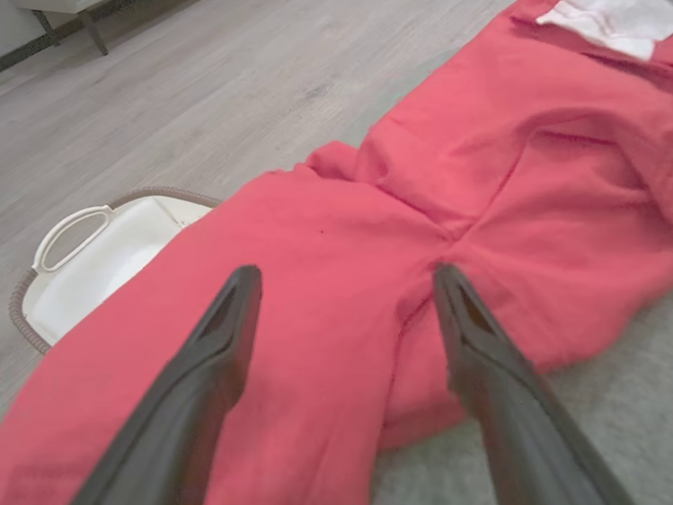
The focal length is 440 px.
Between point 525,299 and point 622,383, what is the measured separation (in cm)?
3.8

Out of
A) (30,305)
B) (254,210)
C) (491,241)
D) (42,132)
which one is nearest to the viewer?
(491,241)

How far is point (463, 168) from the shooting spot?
0.144m

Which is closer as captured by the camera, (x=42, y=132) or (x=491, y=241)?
(x=491, y=241)

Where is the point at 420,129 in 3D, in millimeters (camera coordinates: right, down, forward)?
(31, -46, 163)

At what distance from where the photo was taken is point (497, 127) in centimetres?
14.4

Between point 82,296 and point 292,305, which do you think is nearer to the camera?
point 292,305

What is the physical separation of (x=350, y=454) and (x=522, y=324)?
0.057m

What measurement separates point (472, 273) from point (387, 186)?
0.144 feet

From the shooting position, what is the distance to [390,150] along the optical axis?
0.157 m

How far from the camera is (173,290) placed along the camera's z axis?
15.7 cm

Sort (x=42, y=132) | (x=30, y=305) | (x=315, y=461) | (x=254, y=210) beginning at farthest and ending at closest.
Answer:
(x=42, y=132)
(x=30, y=305)
(x=254, y=210)
(x=315, y=461)

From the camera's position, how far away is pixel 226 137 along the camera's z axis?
0.970 metres

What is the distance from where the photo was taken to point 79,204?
90.4 centimetres

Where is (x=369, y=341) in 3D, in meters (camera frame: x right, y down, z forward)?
(0.009, 0.024, 0.121)

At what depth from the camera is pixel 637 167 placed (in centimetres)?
12.7

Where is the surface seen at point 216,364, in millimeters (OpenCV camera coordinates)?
(-21, 20, 80)

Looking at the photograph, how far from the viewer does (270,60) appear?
1192 millimetres

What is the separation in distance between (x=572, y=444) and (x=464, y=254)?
73 mm

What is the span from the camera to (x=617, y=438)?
11.4cm

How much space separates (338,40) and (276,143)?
464mm

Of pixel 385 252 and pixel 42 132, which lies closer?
pixel 385 252
